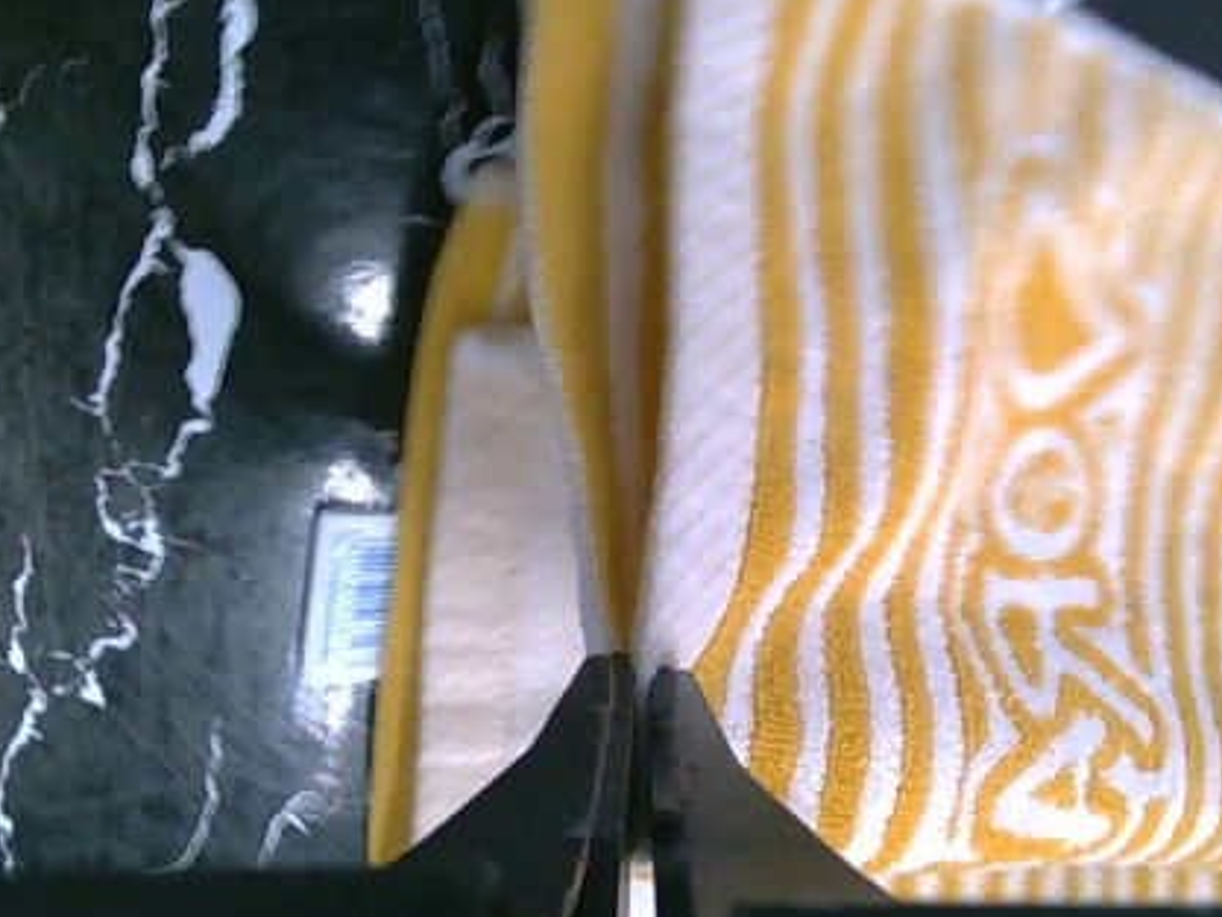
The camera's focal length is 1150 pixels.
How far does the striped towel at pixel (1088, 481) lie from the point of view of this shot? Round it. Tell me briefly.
Looks like 26 cm.
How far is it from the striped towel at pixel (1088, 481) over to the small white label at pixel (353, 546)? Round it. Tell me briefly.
Somewhere around 16 cm.
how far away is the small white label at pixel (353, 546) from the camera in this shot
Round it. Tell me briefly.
It's about 22 cm away.
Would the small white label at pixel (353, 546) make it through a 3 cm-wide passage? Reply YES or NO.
YES.
